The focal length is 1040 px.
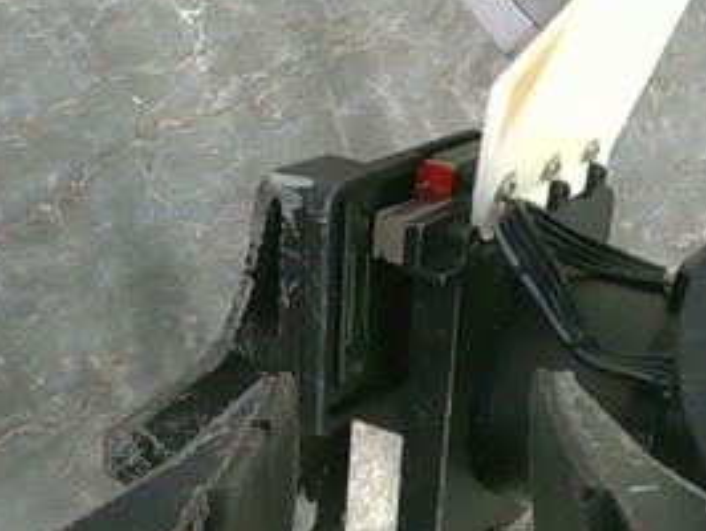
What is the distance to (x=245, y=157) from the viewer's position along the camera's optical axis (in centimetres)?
34.5

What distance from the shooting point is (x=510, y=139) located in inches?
7.54

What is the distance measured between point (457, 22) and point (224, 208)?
0.142 m

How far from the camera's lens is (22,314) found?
0.292 meters

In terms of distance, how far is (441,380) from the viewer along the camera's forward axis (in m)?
0.197

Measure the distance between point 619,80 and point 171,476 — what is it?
14.1cm

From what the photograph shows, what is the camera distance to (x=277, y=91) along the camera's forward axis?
0.359 meters

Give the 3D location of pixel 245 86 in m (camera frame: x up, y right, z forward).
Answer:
(0.060, -0.036, 0.353)

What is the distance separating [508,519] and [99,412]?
0.124 metres

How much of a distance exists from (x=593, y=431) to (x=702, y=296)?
2.2 cm

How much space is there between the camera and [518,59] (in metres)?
0.189

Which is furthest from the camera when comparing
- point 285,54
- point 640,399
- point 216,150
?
point 285,54

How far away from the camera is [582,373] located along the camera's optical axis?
195 mm

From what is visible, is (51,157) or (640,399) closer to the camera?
(640,399)

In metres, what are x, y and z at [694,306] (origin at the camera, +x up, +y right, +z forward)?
(-0.005, 0.042, 0.127)

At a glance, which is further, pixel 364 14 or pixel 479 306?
pixel 364 14

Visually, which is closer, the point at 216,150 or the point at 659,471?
the point at 659,471

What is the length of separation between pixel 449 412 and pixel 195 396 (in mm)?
65

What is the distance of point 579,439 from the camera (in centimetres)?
11.9

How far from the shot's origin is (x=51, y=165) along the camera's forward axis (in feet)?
1.010

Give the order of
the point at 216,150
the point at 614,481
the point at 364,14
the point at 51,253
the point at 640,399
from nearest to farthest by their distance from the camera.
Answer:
the point at 614,481
the point at 640,399
the point at 51,253
the point at 216,150
the point at 364,14

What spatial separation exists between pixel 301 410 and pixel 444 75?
239mm

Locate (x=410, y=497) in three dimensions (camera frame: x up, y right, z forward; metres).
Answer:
(-0.047, 0.012, 0.210)
